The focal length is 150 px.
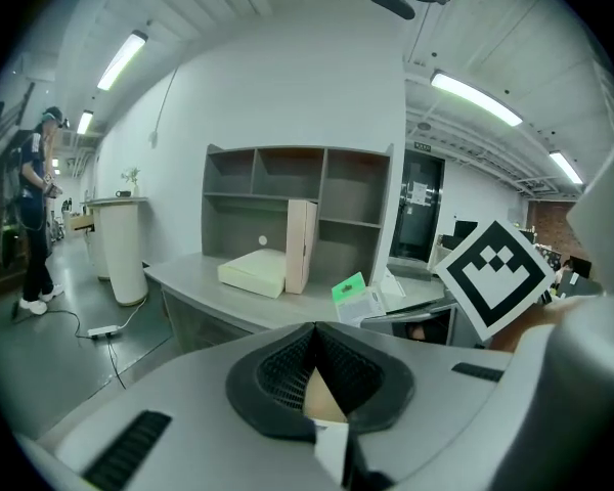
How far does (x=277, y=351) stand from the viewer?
2.64 inches

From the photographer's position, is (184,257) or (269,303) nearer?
(269,303)

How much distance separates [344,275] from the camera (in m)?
0.744

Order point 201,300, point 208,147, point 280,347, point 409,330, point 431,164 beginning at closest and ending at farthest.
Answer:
point 280,347
point 409,330
point 201,300
point 208,147
point 431,164

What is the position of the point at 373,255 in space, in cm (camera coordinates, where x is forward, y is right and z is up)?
(61.0, 27.4, -4.0)

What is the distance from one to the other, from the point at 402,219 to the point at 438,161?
5.318 ft

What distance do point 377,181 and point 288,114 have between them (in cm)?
56.8

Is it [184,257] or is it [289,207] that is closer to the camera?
[289,207]

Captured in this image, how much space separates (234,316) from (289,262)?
9.41 inches

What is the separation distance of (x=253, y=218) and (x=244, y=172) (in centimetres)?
25.7

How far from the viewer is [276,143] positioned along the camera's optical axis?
27.58 inches

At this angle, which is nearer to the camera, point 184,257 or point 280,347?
point 280,347

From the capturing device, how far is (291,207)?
1.579 ft

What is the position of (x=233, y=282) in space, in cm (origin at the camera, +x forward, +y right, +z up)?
(52.0, -26.5, -13.4)

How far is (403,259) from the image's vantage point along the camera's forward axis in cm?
297.5

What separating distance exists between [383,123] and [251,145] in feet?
2.221

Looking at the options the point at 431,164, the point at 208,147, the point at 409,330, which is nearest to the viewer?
the point at 409,330

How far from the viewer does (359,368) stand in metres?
0.062

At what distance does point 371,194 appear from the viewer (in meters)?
0.647

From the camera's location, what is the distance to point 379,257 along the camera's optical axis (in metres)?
0.698

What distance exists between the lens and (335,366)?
0.264ft

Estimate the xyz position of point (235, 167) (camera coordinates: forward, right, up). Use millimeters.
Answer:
(759, -391, 433)

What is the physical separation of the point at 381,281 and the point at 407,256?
10.115 ft
